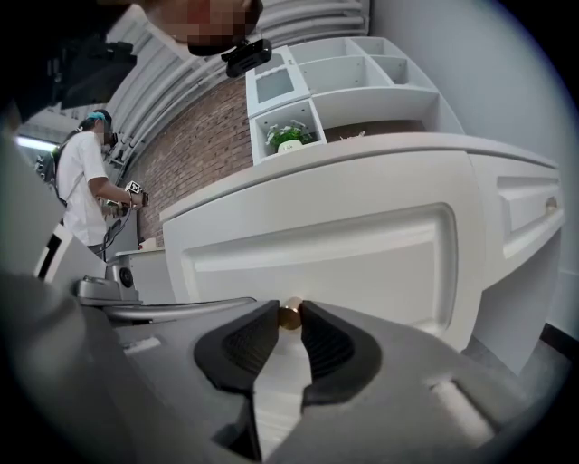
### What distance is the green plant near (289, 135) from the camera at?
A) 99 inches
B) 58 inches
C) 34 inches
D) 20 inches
D

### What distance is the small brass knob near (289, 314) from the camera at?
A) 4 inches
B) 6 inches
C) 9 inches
A

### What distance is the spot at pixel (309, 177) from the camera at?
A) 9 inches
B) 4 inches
B

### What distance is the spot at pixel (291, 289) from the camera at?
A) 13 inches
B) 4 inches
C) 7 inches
B

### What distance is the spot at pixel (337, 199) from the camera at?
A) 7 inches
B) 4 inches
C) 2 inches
B

